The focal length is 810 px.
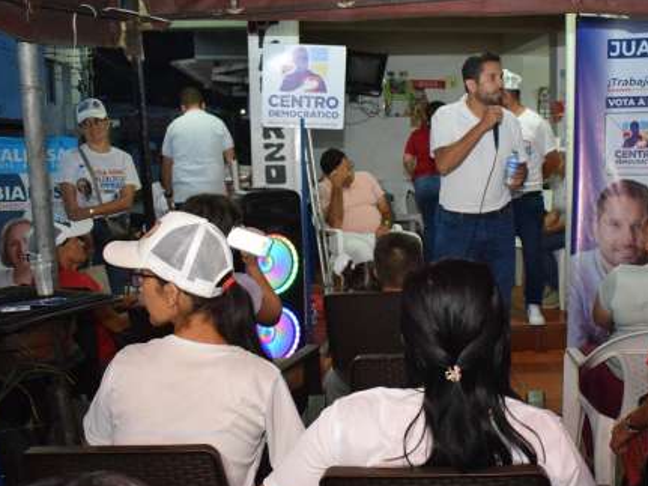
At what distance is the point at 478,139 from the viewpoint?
451 cm

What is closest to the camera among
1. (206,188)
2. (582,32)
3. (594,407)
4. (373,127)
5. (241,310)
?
(241,310)

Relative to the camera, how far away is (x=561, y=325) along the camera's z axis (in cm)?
549

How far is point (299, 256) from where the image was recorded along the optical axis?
5098 millimetres

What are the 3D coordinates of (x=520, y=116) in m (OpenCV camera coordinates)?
(1.37, -0.88, 5.52)

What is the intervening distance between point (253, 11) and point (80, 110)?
1651 mm

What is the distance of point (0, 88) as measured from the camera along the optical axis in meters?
8.64

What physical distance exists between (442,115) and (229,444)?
308 cm

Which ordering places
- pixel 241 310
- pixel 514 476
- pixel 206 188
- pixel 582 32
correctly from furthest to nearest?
pixel 206 188 → pixel 582 32 → pixel 241 310 → pixel 514 476

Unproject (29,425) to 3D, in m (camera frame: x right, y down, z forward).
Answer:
(-1.06, 0.66, 3.01)

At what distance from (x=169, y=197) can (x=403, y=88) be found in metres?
3.91

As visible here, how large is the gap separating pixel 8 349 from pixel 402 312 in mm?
1799

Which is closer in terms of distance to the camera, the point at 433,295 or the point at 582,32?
the point at 433,295

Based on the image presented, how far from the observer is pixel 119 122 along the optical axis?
1374 cm

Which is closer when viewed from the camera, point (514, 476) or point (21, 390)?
point (514, 476)

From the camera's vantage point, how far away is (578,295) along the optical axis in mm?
4779

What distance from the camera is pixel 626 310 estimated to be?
313 centimetres

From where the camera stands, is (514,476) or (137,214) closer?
(514,476)

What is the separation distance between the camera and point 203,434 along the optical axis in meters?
1.95

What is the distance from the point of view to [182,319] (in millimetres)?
2224

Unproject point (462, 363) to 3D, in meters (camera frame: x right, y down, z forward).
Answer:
(0.27, 0.23, 1.53)

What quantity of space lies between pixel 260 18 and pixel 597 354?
2.73 meters

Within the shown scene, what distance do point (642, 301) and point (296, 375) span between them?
4.67 feet
